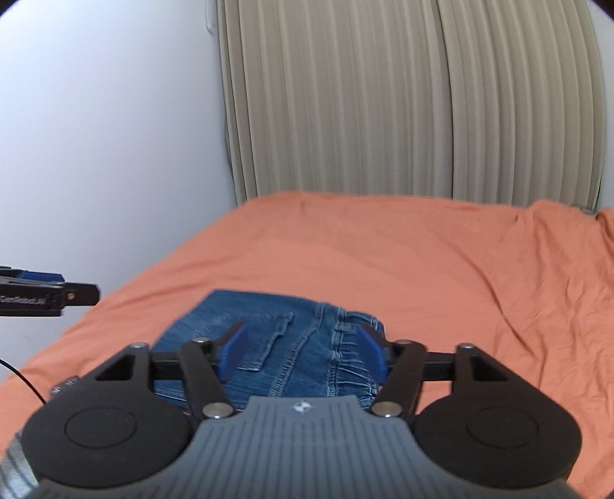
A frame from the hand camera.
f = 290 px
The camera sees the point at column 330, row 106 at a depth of 142.6 cm.
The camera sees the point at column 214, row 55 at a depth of 138.3 cm.
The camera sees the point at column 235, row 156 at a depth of 167.2 cm.
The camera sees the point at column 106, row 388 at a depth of 5.4 cm.
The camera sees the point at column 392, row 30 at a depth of 114.2 cm.
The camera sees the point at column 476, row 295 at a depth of 55.4 cm.
